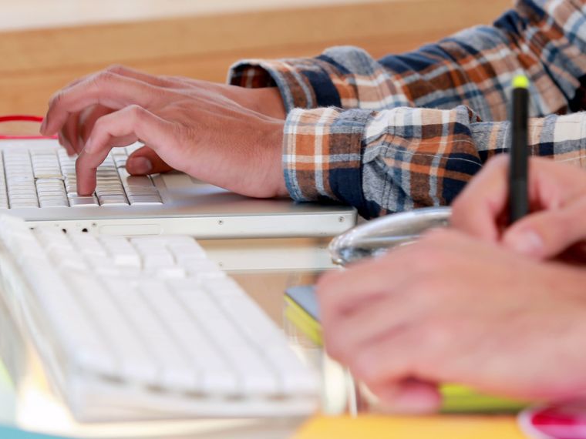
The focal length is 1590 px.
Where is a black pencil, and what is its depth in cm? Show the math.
Location: (520, 152)
Opposite edges: (517, 219), (521, 75)
Apparent size = sqrt((521 - 517)^2 + (219 - 75)^2) = 144 px
True size ≈ 8.1 cm
Distance = focal length * true size / apparent size = 1590 * 8.1 / 144 = 89.4 cm
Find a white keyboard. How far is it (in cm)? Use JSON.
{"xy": [146, 326], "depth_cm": 81.7}
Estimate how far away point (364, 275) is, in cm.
82.4
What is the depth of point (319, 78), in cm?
140.2
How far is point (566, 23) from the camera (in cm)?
152.2
